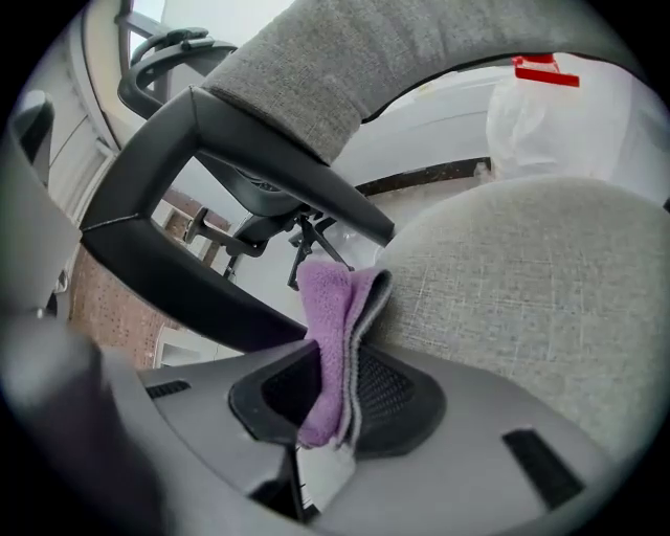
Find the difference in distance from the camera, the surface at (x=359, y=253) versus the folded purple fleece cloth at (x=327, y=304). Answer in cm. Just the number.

76.1

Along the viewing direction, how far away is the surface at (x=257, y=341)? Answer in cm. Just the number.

10.1

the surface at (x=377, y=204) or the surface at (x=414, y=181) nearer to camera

surface at (x=414, y=181)

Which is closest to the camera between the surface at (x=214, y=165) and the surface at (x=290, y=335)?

surface at (x=290, y=335)

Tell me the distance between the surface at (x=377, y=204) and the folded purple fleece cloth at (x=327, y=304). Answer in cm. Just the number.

88.4

